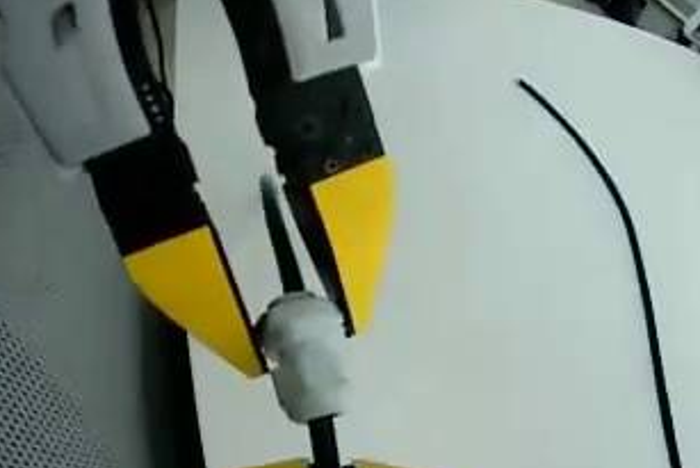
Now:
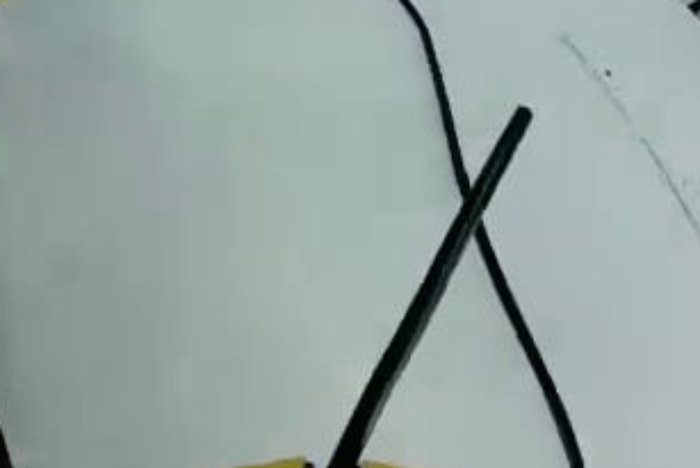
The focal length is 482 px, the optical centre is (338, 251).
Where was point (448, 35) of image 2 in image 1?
[643, 225]
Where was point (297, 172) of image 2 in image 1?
[539, 374]
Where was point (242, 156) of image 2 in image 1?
[493, 352]
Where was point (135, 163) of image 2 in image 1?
[392, 346]
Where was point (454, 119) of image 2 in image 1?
[653, 321]
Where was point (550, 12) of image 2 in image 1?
out of view
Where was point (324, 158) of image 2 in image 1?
[560, 361]
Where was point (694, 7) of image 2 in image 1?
out of view
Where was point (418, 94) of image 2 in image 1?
[627, 293]
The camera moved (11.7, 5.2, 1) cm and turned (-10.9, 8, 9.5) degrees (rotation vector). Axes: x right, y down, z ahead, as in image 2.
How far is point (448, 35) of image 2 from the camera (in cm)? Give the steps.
Same point in image 1: (643, 225)
Lens distortion: too large to triangulate
Estimated depth ~ 39.3 cm
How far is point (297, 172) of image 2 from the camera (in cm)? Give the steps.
Same point in image 1: (539, 374)
Lens distortion: too large to triangulate
Estimated depth ~ 29.0 cm
